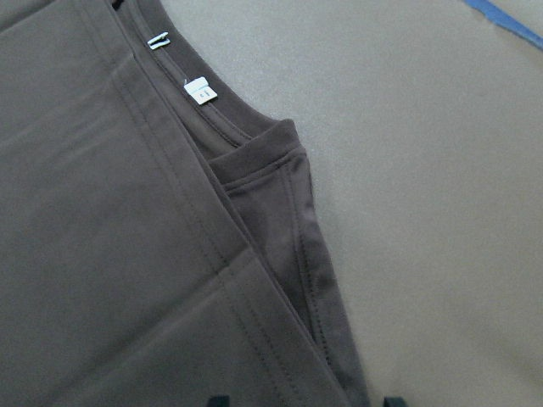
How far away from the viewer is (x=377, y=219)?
18.1cm

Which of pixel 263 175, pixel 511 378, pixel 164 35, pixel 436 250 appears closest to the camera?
pixel 511 378

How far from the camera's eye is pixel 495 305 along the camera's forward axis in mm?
158

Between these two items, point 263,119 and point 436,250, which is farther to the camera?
point 263,119

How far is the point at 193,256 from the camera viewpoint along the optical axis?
187 mm

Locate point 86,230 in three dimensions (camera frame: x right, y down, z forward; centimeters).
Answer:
(-9.7, 1.5, 20.5)

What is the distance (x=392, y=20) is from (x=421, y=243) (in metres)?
0.136

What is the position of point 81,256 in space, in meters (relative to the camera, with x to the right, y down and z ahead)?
(-0.097, 0.028, 0.199)

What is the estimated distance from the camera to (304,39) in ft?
0.770

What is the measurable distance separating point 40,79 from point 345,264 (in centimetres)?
23.1

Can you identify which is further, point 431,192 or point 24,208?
point 24,208

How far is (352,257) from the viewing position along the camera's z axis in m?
0.176

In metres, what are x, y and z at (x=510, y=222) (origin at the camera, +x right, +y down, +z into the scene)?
(0.103, 0.009, 0.170)

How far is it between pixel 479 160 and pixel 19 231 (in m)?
0.238

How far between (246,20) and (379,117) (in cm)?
11.1

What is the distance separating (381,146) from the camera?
0.645 feet

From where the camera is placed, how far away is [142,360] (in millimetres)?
172

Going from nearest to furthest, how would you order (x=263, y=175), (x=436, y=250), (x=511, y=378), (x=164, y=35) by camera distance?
(x=511, y=378) → (x=436, y=250) → (x=263, y=175) → (x=164, y=35)

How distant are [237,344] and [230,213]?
0.199ft

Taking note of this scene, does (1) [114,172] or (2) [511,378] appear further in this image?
(1) [114,172]

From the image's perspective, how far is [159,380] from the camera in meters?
0.167

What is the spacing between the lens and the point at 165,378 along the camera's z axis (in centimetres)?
16.7

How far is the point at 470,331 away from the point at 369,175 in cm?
8.0
